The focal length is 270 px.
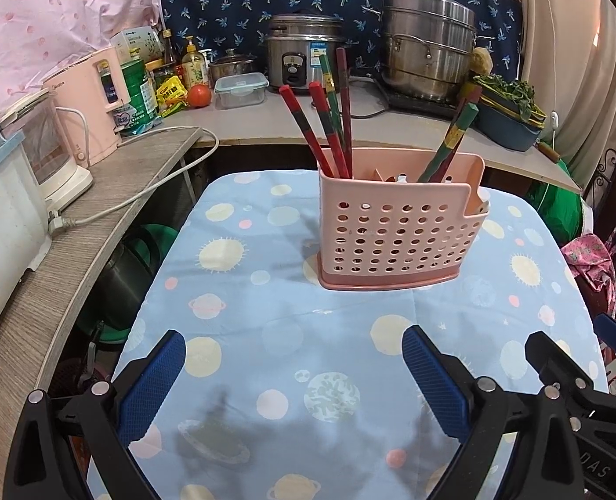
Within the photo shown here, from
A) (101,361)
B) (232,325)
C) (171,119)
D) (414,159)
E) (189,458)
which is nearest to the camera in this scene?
(189,458)

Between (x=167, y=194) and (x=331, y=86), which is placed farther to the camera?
(x=167, y=194)

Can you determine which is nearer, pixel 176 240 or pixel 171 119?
pixel 176 240

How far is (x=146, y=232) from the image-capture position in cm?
53.1

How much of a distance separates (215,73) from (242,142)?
51.6 cm

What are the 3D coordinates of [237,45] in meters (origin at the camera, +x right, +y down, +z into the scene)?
(-0.266, -0.824, 0.829)

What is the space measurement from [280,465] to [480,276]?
327 millimetres

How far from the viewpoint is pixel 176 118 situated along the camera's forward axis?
640 mm

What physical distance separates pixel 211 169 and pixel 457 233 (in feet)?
1.981

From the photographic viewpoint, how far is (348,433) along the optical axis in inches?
7.91

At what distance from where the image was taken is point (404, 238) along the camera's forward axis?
0.252m

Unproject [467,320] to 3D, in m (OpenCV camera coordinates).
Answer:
(0.188, 0.082, 0.271)

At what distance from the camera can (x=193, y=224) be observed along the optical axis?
0.393 meters

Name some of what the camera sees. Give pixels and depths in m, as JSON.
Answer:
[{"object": "pink holder", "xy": [399, 228], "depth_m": 0.242}]

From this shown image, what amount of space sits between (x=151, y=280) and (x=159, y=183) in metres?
0.313

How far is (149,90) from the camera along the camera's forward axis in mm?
539

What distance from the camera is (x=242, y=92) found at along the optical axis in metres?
0.616

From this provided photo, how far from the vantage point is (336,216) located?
9.35 inches
